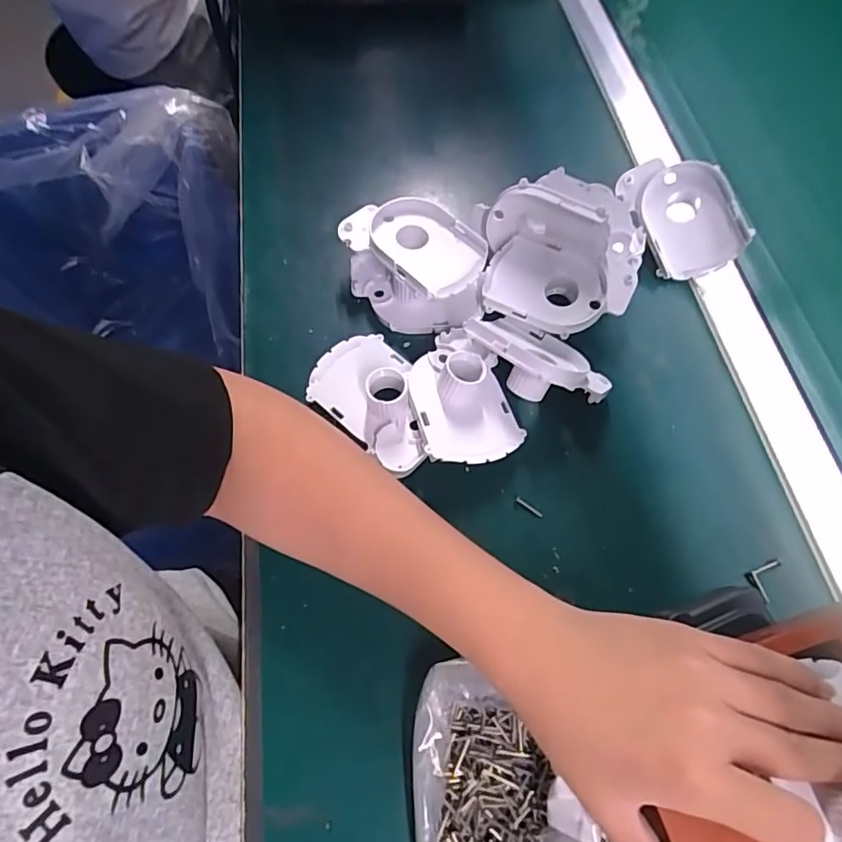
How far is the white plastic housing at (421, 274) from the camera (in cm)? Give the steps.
Endpoints: (341, 242), (486, 242)
True size ≈ 10.6 cm
Size in the image = 486 − 341 = 145 px
Focal length ≈ 530 px
Depth = focal length × true size / size in the image = 530 × 10.6 / 145 = 38.7 cm
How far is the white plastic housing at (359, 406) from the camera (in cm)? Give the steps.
Endpoints: (316, 364), (427, 458)
True size ≈ 9.7 cm
Size in the image = √((427 − 316)² + (458 − 364)²) = 145 px
Depth = focal length × true size / size in the image = 530 × 9.7 / 145 = 35.5 cm
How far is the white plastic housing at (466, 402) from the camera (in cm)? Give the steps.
Endpoints: (437, 343), (500, 459)
True size ≈ 8.7 cm
Size in the image = √((500 − 437)² + (459 − 343)²) = 132 px
Depth = focal length × true size / size in the image = 530 × 8.7 / 132 = 34.9 cm
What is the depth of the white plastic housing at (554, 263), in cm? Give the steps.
Endpoints: (560, 167), (562, 338)
True size ≈ 12.3 cm
Size in the image = √((562 − 560)² + (338 − 167)²) = 171 px
Depth = focal length × true size / size in the image = 530 × 12.3 / 171 = 38.1 cm
